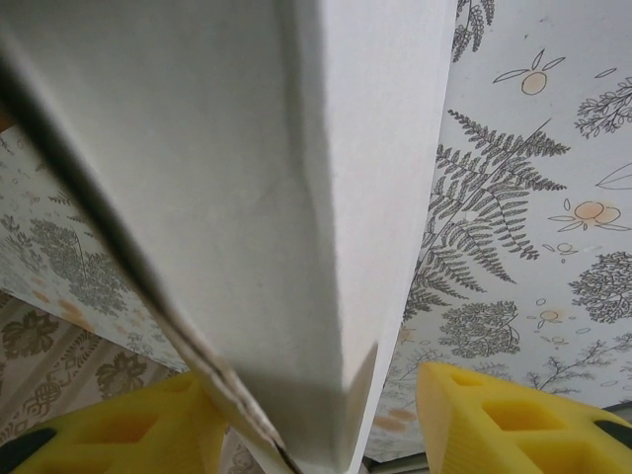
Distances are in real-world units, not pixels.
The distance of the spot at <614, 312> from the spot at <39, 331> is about 66.6 centimeters.
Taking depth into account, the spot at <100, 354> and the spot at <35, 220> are 30.9 centimeters apart.
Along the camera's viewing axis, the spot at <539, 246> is 19.1 centimeters out.
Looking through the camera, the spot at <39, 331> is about 54.8 centimeters away.
